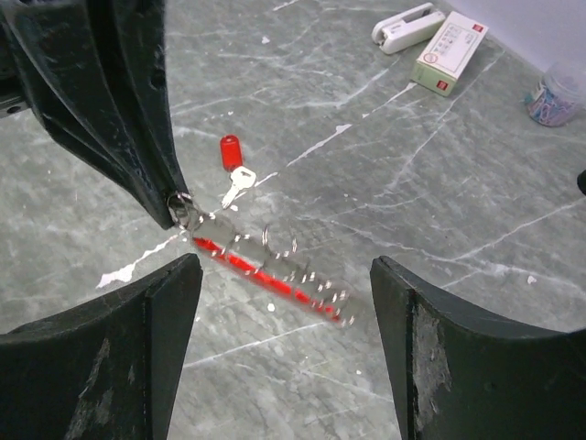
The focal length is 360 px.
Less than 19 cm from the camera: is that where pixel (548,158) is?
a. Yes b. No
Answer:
b
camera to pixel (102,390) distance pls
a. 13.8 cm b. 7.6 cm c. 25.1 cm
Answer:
b
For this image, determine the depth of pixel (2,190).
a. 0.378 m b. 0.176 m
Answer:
a
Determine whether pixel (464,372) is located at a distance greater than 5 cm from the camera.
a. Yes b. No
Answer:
a
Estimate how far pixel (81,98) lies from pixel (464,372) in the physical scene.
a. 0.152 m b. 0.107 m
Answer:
a
